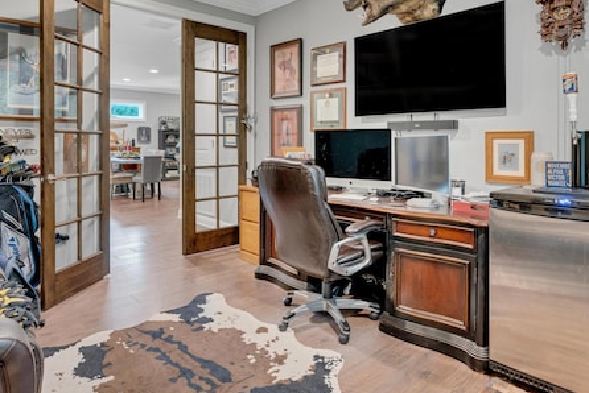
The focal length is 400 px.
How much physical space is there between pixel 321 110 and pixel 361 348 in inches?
89.3

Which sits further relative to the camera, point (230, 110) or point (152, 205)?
point (152, 205)

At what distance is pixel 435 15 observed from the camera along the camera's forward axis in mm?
2932

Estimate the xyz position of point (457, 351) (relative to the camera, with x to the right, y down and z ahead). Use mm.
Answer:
(899, 849, 2298)

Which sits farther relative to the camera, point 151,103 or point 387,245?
point 151,103

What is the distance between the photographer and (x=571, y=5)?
231 centimetres

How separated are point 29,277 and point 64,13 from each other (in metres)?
2.02

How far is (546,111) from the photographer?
2485 millimetres

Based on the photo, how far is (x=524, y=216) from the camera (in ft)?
6.39

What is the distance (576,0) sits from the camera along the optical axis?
7.51ft

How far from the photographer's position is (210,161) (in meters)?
4.44

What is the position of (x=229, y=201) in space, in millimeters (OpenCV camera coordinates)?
(-760, 43, 4627)

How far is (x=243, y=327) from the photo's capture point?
2646mm

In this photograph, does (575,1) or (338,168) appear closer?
(575,1)

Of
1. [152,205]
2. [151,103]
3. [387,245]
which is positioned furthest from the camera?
[151,103]

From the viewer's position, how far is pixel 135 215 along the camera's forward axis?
22.0ft

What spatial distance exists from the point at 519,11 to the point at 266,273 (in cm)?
274

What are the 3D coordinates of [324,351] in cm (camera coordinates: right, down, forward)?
(17, 88, 236)

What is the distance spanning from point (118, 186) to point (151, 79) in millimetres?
2791

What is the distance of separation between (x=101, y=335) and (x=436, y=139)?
249 cm

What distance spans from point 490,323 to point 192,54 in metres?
3.59

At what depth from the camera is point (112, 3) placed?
3.59 m

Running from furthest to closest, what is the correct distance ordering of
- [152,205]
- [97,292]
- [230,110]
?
[152,205] > [230,110] > [97,292]
